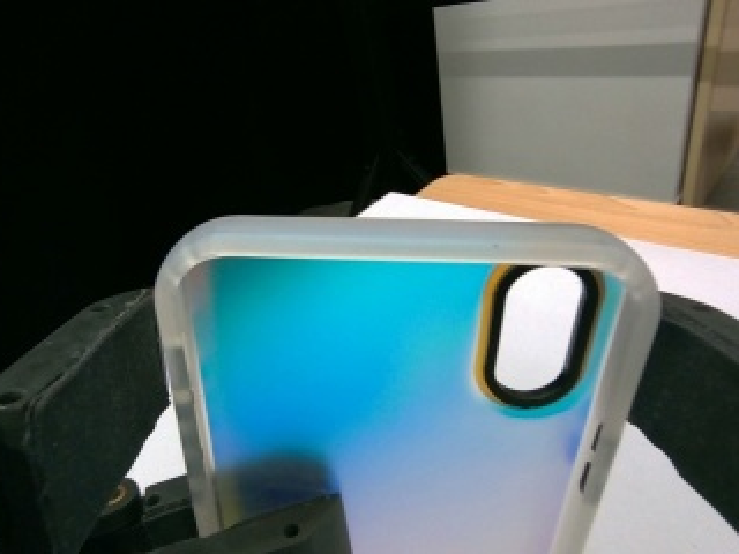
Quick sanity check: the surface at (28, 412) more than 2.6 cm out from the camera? Yes.
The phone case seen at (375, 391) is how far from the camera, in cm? 7.5 cm.
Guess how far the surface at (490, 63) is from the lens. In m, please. 1.513 m.
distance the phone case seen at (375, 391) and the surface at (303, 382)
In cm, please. 1.1 cm.
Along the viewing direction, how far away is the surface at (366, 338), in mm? 71 mm.
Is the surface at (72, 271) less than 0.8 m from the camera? No.
